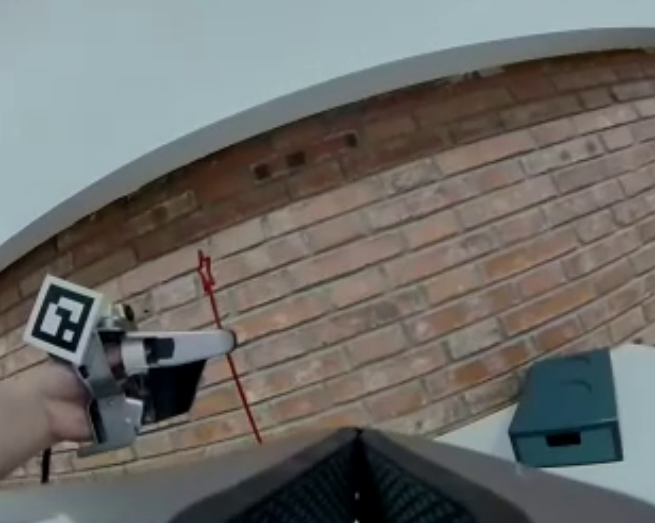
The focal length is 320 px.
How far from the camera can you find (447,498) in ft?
0.196

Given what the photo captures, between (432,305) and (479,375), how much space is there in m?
0.170

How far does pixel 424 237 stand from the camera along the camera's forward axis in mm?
598

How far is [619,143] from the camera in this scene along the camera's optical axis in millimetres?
567

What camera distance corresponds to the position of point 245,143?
2.139 ft

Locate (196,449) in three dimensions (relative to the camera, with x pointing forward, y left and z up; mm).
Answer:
(604, 285, -395)

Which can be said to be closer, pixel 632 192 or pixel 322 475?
pixel 322 475

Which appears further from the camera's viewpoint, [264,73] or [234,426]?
[234,426]

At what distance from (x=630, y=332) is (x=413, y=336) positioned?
0.515 meters

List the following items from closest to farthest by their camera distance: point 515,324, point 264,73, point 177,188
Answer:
1. point 264,73
2. point 515,324
3. point 177,188

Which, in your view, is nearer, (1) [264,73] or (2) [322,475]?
(2) [322,475]

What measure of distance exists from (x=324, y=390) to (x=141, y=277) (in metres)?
0.453

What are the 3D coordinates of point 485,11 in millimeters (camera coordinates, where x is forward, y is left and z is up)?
(488, -293, 490)

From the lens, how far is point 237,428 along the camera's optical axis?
0.599 metres

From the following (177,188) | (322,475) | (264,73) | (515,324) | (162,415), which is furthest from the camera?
(177,188)

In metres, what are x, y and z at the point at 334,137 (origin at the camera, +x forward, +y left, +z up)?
(0.634, -0.013, 0.254)

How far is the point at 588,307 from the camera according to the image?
21.54 inches

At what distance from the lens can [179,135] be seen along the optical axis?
0.522 m

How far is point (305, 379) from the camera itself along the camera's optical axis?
1.957 ft

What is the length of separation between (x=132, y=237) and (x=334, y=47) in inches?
22.15

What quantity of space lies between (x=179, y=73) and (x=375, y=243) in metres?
0.494

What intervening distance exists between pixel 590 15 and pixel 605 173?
361 millimetres

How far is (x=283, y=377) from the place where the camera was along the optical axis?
0.601 metres
